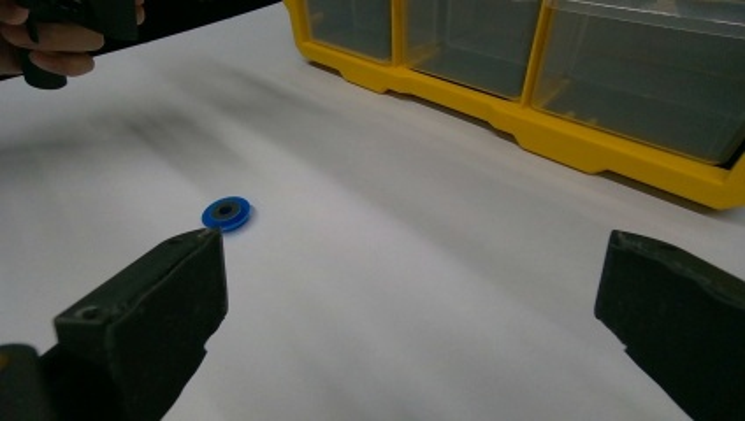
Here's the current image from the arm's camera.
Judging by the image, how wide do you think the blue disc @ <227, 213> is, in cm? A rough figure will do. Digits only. 3
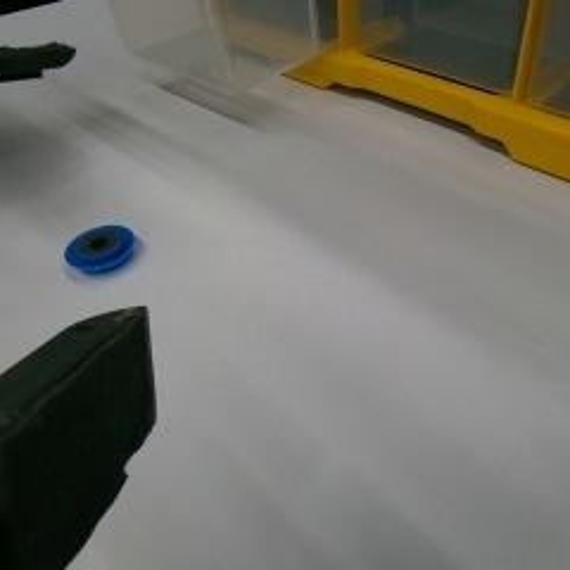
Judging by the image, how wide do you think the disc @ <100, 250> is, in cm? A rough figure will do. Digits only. 3
